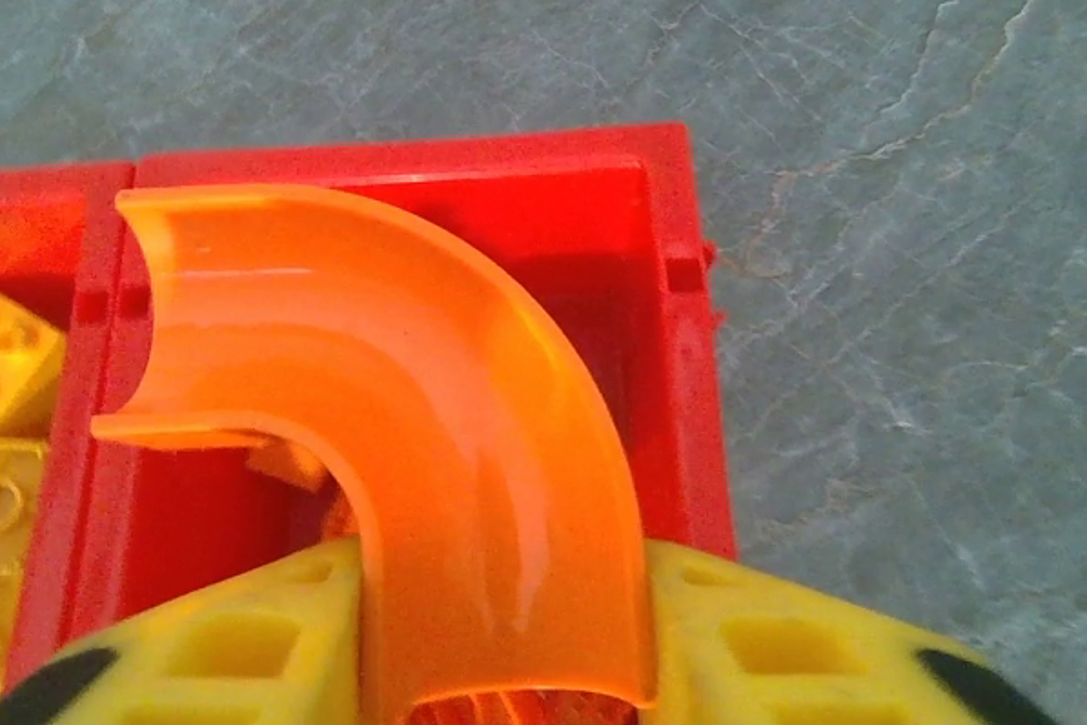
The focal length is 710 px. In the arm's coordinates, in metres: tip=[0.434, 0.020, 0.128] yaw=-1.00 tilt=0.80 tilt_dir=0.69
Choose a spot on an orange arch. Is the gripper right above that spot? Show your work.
Orange arch: at (396, 405)
Going straight down, the gripper lands at: (514, 575)
Error right in the picture ≈ -0.014 m
Error up in the picture ≈ 0.020 m
Picture right, in the arm's axes = (cos(yaw), sin(yaw)) = (cos(-1.00), sin(-1.00)) = (0.540, -0.841)
Picture up, in the arm's axes = (-sin(yaw), cos(yaw)) = (0.841, 0.540)
Move = error right × picture right + error up × picture up = -0.014 × (0.540, -0.841) + 0.020 × (0.841, 0.540) = (0.009, 0.023) m
Goal = tip + move = (0.434, 0.020) + (0.009, 0.023) = (0.443, 0.043) m
Length of the move = √(0.009² + 0.023²) = 0.025 m
Lined up (within 0.02 m)? 0.025 ≥ 0.02, so no
